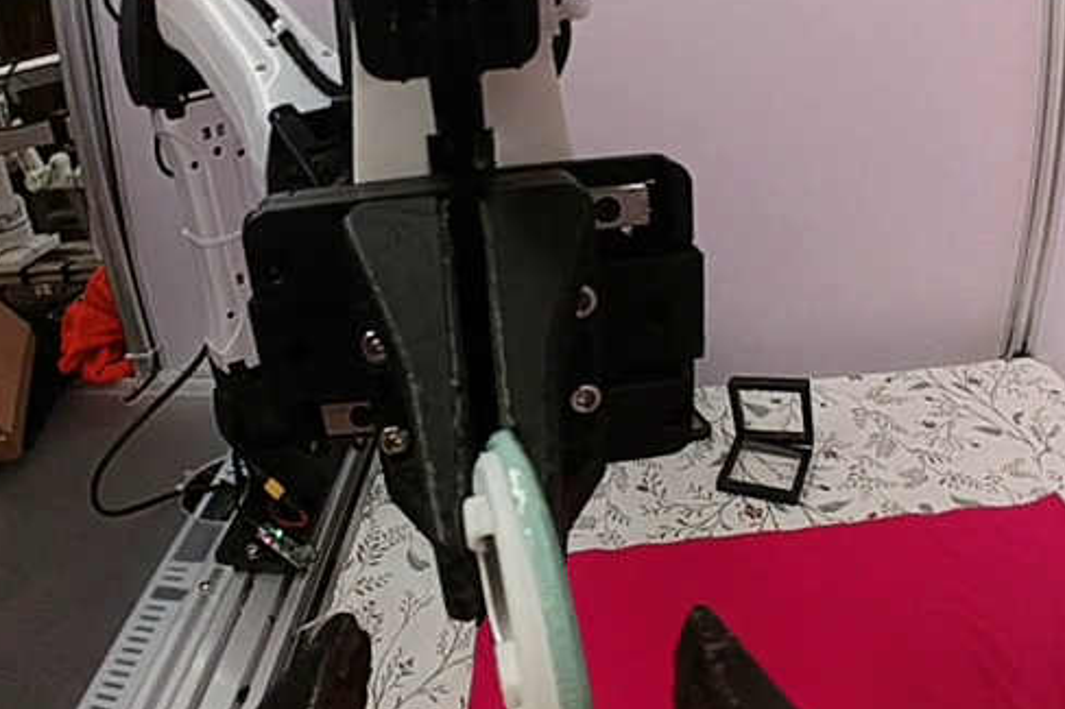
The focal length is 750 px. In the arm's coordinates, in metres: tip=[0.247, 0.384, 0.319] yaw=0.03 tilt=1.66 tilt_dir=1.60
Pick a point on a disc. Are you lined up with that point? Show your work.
Disc: pixel (542, 670)
Going straight down, the gripper lands at: (519, 642)
Gap right in the image ~ 0.003 m
Gap up in the image ~ -0.020 m
Image right, in the arm's axes = (cos(yaw), sin(yaw)) = (cos(0.03), sin(0.03)) = (1.000, 0.030)
Image up, in the arm's axes = (-sin(yaw), cos(yaw)) = (-0.030, 1.000)
Move = gap right * image right + gap up * image up = 0.003 * (1.000, 0.030) + (-0.020) * (-0.030, 1.000) = (0.004, -0.020) m
Target = tip + move = (0.247, 0.384) + (0.004, -0.020) = (0.251, 0.364) m
Distance to move = sqrt(0.004**2 + (-0.020)**2) = 0.02040 m
Lined up (within 0.02 m)? 0.02040 >= 0.02, so no
